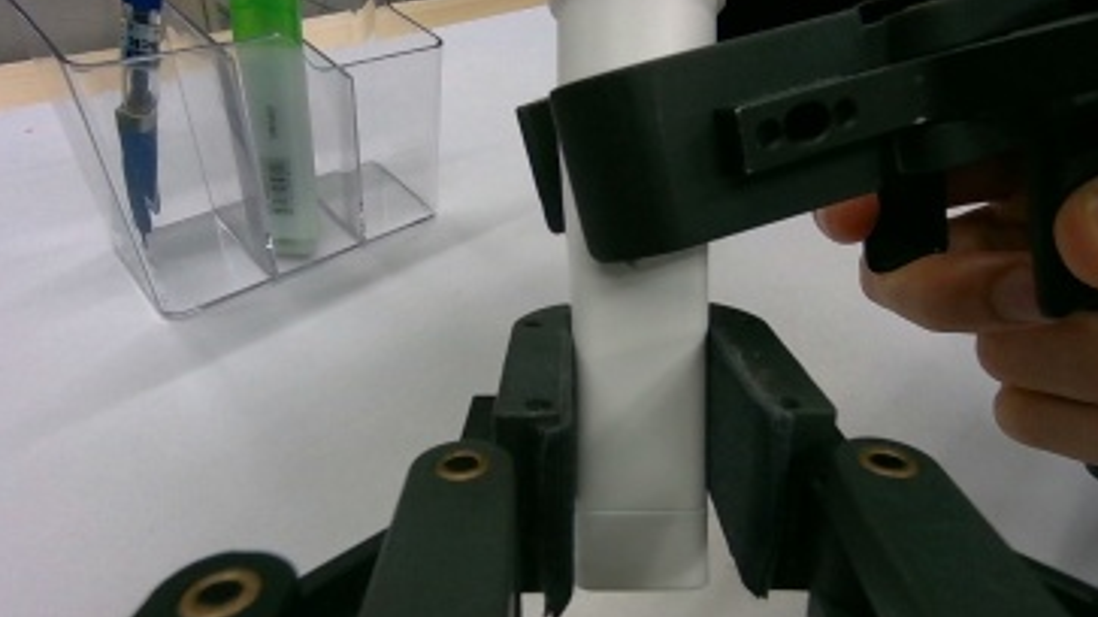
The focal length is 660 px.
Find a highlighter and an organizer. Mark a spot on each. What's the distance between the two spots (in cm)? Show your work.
Highlighter: at (258, 19), depth ≈ 24.3 cm
Organizer: at (192, 231), depth ≈ 23.3 cm
Gap across the image ≈ 8.2 cm
Depth gap = 24.3 - 23.3 = 1.0 cm
Straight-line distance = √(gap across the image² + depth gap²) = √(8.2² + 1.0²) = 8.3 cm
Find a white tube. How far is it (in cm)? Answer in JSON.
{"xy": [636, 1], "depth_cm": 8.4}
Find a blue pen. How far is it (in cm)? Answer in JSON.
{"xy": [137, 40], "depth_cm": 22.6}
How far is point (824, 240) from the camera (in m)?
0.362
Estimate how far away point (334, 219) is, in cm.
27.5
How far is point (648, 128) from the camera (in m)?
0.081
